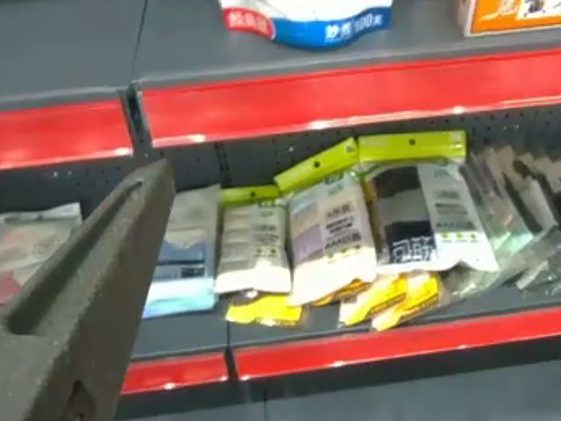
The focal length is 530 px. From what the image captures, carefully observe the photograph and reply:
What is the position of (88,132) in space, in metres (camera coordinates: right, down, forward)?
(-0.128, -0.052, 0.374)

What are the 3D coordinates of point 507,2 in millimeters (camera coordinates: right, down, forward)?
(152, -140, 342)

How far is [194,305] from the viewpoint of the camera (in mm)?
702

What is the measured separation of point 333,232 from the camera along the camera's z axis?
680 mm

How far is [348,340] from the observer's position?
2.168ft

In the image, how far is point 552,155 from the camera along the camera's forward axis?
76.9 cm

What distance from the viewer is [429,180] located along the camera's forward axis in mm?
678

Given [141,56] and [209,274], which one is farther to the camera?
[209,274]

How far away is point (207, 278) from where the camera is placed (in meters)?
0.69

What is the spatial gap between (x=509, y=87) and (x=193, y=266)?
46.4cm

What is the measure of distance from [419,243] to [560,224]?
0.678 ft

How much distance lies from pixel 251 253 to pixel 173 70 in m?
0.37

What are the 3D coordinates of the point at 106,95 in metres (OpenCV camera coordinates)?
(-0.113, -0.076, 0.364)

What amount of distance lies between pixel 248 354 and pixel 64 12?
43.1 centimetres

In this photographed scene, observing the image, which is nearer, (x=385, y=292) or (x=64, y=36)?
(x=64, y=36)

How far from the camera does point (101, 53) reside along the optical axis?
39.8cm

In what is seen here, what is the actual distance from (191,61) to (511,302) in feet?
1.61

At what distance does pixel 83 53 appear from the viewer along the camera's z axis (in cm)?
40.1

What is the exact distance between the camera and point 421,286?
623 mm

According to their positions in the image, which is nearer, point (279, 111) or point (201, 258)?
point (279, 111)

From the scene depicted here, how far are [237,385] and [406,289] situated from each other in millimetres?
506
